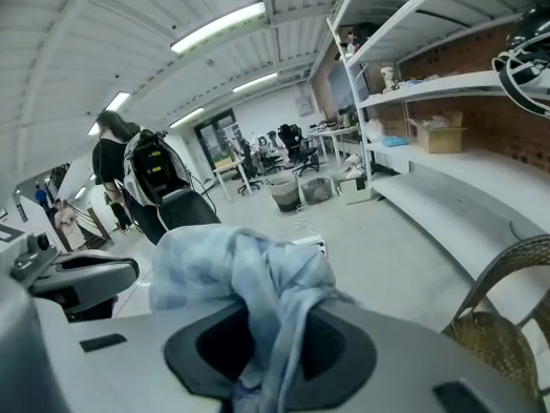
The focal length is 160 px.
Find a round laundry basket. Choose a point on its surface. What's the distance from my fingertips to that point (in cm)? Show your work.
Where the fingertips would meet: pixel (264, 290), depth ≈ 10.7 cm
Round laundry basket: pixel (283, 187), depth ≈ 188.3 cm
Forward = object depth - fingertip depth = 188.3 - 10.7 = 177.6 cm
Right of the fingertips ≈ 12.6 cm
Down from the fingertips ≈ -40.0 cm
Straight-line distance = √(forward² + right² + down²) = √(177.6² + 12.6² + (-40.0)²) = 182.5 cm
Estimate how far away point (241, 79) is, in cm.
346.5
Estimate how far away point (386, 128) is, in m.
1.824
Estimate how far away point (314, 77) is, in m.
3.946
